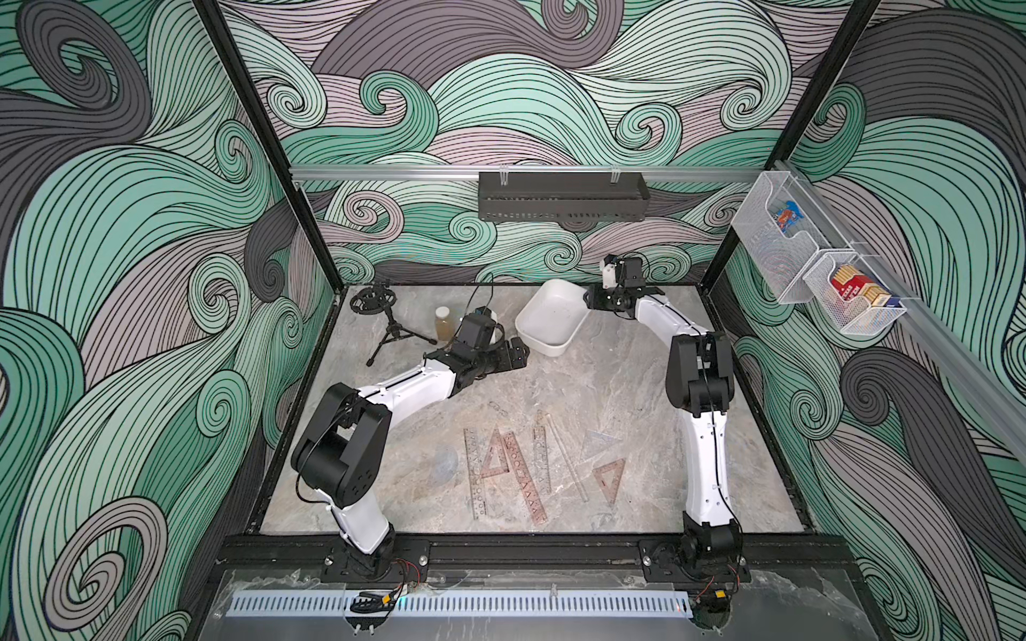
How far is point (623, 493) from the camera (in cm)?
83.2
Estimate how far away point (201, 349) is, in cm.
71.8
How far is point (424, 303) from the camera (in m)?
1.192
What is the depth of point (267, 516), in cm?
80.5
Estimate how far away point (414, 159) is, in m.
0.952
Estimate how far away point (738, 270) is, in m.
1.123
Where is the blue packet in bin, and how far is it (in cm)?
(791, 212), 85.1 cm
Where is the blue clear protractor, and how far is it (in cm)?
(445, 460), 88.3 cm
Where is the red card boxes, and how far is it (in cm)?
(849, 281), 67.8 cm
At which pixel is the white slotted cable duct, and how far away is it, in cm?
(657, 603), 71.2 cm
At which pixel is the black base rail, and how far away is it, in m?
(238, 552), 0.763 m
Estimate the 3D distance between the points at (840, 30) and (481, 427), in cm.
109.8
